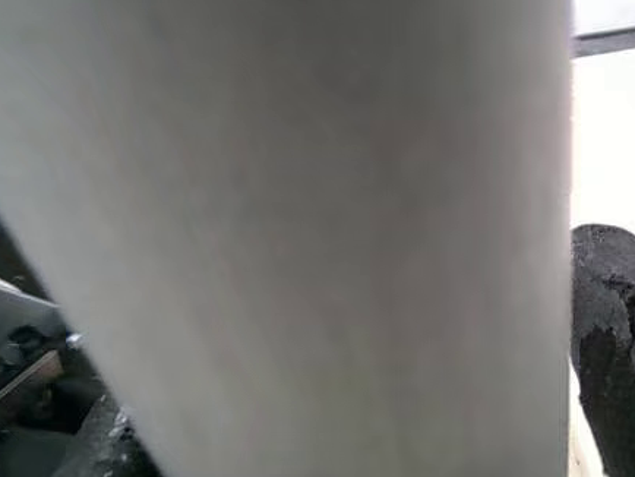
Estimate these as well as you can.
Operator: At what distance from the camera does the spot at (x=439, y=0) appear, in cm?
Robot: Close to 4.0 cm.
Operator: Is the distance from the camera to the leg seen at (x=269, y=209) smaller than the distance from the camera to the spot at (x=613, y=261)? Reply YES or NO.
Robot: YES
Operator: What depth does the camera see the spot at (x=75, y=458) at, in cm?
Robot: About 6.7 cm from the camera.
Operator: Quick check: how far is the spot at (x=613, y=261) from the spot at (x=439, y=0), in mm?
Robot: Around 47 mm.
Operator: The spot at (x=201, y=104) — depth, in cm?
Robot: 4.3 cm or so.
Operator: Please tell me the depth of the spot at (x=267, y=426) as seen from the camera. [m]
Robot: Approximately 0.059 m.
